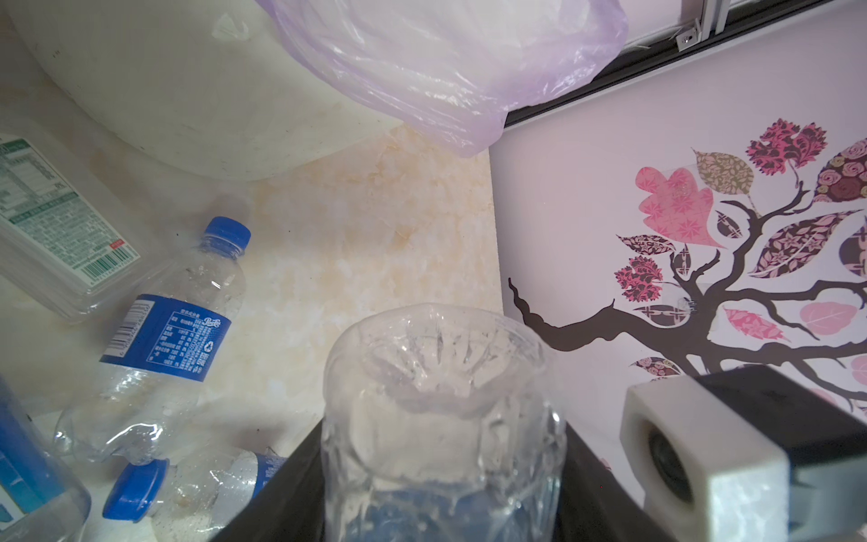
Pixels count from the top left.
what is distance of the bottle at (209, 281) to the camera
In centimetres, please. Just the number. 21.9
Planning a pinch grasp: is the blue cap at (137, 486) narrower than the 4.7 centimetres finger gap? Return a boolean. true
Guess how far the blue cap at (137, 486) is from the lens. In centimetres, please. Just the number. 18.8
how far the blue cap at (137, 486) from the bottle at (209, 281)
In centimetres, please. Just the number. 12.3
